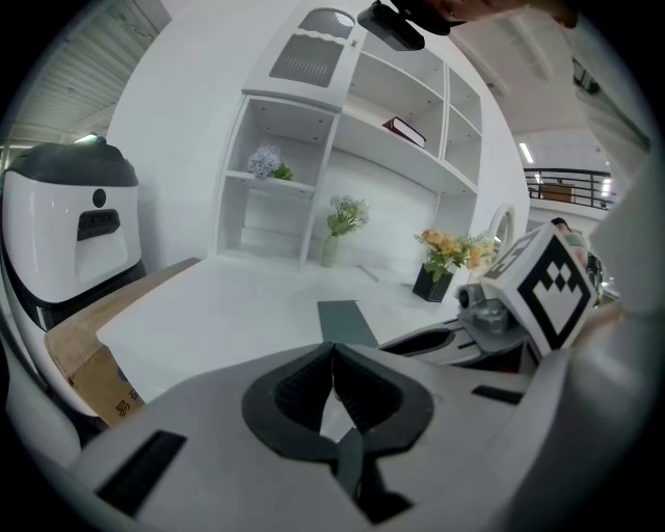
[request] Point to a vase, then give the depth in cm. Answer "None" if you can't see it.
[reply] (328, 251), 60.0 centimeters
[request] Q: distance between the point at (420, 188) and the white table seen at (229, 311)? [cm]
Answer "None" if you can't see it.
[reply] 97.3
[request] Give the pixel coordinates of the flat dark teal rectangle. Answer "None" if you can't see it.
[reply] (348, 320)
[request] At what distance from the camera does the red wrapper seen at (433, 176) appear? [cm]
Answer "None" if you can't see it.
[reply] None
